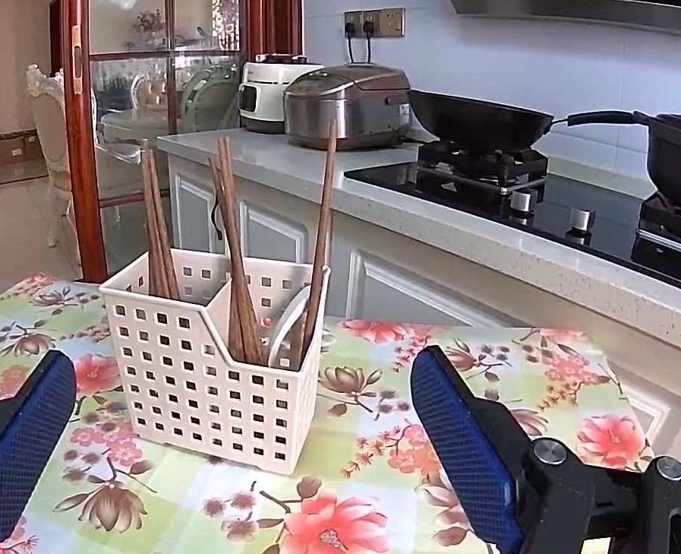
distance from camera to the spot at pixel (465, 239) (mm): 627
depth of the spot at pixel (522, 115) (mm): 747
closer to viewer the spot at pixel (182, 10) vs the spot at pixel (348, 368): spot at pixel (348, 368)
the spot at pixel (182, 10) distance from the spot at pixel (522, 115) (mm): 1257
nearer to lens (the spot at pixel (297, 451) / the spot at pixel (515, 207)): spot at pixel (297, 451)
